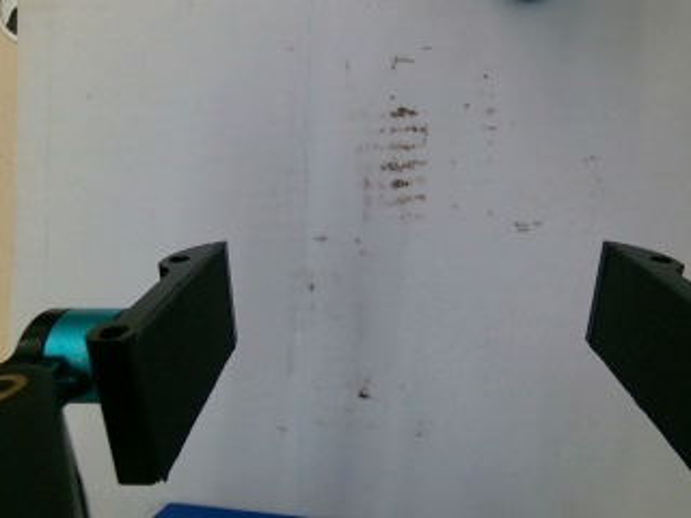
The depth of pixel (549, 454) is 286 millimeters.
The picture puts pixel (355, 238) at a depth of 301 millimeters.
Going straight from pixel (404, 85) to pixel (493, 70) covers 56 millimeters.
From the lens, pixel (493, 70) is about 287 millimeters away.
The distance of pixel (549, 454) from pixel (247, 37) is about 330 millimeters.
Pixel (404, 85) has a depth from the camera of 295 millimeters.
